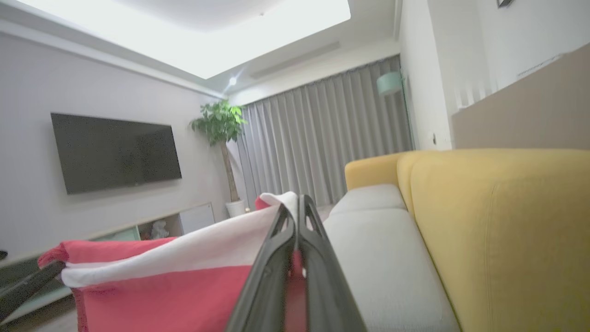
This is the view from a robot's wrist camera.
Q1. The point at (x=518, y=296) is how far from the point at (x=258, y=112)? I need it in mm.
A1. Straight line: 4220 millimetres.

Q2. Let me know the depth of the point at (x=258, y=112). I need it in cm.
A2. 417.0 centimetres.

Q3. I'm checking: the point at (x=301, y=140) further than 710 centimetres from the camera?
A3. No.

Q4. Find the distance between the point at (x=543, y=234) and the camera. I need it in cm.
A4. About 35.0 centimetres from the camera.

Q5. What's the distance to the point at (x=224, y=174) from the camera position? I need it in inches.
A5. Somewhere near 152.8 inches.

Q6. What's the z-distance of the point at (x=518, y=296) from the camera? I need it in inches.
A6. Roughly 14.8 inches from the viewpoint.

